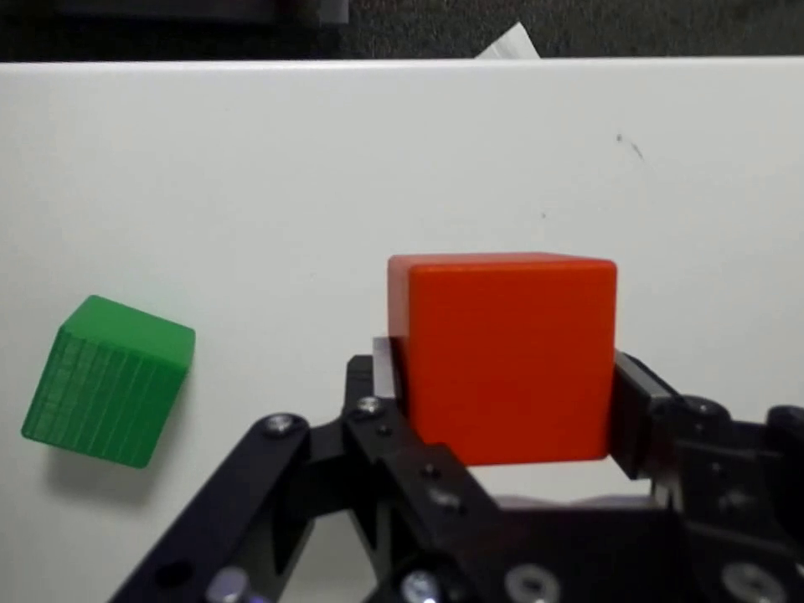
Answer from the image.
Edge to edge, the green cube near (106, 385) spans 0.049 m.
When the green cube near (106, 385) and the orange cube near (512, 360) are compared by distance to the camera, the closer is the orange cube.
The estimated distance from the orange cube near (512, 360) to the green cube near (106, 385) is 0.161 m.
